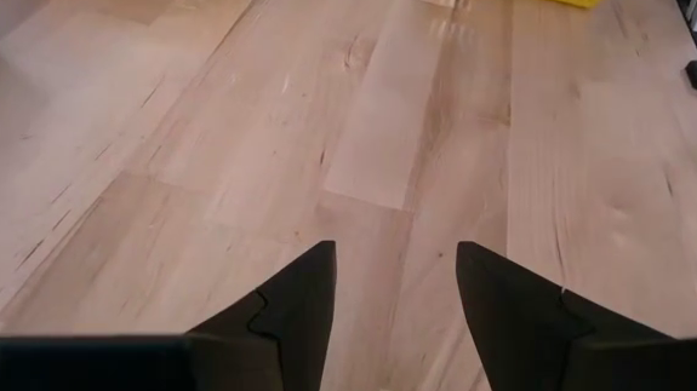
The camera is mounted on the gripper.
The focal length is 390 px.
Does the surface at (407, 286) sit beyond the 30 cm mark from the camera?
no
